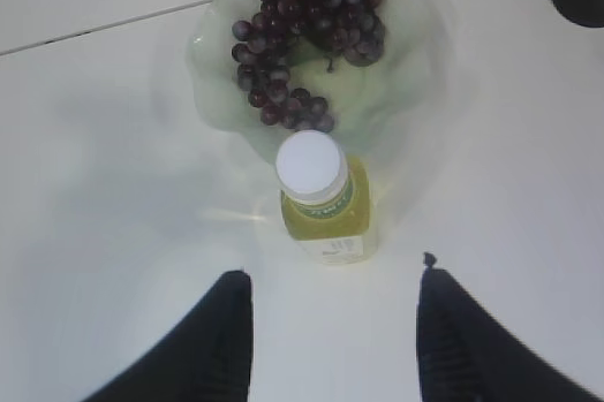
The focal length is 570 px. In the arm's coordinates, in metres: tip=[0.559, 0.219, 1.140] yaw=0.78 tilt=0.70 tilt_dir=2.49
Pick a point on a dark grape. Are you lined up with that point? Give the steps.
Dark grape: at (242, 30)
Spot straight below the gripper: (379, 343)
Offset right in the picture ≈ -0.118 m
Offset up in the picture ≈ 0.272 m
Picture right, in the arm's axes = (cos(yaw), sin(yaw)) = (cos(0.78), sin(0.78)) = (0.711, 0.703)
Picture up, in the arm's axes = (-sin(yaw), cos(yaw)) = (-0.703, 0.711)
Move = offset right × picture right + offset up × picture up = -0.118 × (0.711, 0.703) + 0.272 × (-0.703, 0.711) = (-0.275, 0.110) m
New position = tip + move = (0.559, 0.219) + (-0.275, 0.110) = (0.284, 0.329) m
Length of the move = √((-0.275)² + 0.110²) = 0.296 m
Lined up (within 0.02 m)? 0.296 ≥ 0.02, so no
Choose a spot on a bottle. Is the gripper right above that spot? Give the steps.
Bottle: at (326, 203)
Spot straight below the gripper: (379, 343)
Offset right in the picture ≈ -0.025 m
Offset up in the picture ≈ 0.076 m
Picture right, in the arm's axes = (cos(yaw), sin(yaw)) = (cos(0.78), sin(0.78)) = (0.711, 0.703)
Picture up, in the arm's axes = (-sin(yaw), cos(yaw)) = (-0.703, 0.711)
Move = offset right × picture right + offset up × picture up = -0.025 × (0.711, 0.703) + 0.076 × (-0.703, 0.711) = (-0.071, 0.036) m
New position = tip + move = (0.559, 0.219) + (-0.071, 0.036) = (0.488, 0.255) m
Length of the move = √((-0.071)² + 0.036²) = 0.080 m
Lined up (within 0.02 m)? 0.080 ≥ 0.02, so no
